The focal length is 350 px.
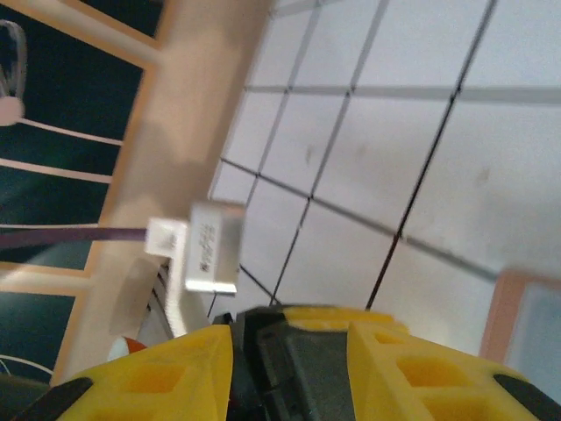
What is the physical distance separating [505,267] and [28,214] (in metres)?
0.528

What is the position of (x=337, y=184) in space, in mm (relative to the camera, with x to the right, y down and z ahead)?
(49, -25, 292)

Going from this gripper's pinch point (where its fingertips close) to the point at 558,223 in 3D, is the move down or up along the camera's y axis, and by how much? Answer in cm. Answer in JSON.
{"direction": "up", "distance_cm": 3.0}

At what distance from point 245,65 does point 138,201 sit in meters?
0.257

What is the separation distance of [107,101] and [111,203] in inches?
5.61

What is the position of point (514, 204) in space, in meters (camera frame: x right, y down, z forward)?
(0.126, -0.005, 0.185)

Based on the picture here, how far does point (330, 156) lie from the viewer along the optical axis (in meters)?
0.306

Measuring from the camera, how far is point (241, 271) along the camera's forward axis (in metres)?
0.381

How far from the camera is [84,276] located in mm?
514

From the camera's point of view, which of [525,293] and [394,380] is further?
[525,293]

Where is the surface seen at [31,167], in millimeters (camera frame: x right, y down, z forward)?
(-320, -61, 441)

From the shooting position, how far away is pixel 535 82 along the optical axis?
189 mm

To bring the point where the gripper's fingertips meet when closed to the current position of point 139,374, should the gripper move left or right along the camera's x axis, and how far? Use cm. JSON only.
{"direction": "left", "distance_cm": 3.1}

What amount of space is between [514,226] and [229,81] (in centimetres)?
46.0

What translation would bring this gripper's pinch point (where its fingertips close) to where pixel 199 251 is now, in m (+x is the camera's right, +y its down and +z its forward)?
(-0.038, -0.018, 0.059)

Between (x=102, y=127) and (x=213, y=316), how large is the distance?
29.6 cm

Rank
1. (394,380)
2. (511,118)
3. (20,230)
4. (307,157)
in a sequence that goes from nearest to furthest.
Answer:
(394,380), (511,118), (307,157), (20,230)

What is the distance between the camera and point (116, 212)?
1.679 feet

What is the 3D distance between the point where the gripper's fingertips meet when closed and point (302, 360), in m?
0.059

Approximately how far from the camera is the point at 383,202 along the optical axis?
251 millimetres

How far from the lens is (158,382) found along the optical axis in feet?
0.237

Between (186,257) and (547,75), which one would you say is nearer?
(186,257)

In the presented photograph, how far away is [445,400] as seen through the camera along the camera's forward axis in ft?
0.187

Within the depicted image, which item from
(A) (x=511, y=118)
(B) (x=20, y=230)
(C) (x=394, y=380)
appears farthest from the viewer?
(B) (x=20, y=230)

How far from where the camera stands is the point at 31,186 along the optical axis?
0.447m

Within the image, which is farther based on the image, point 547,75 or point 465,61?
point 465,61

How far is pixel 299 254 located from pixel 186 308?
169mm
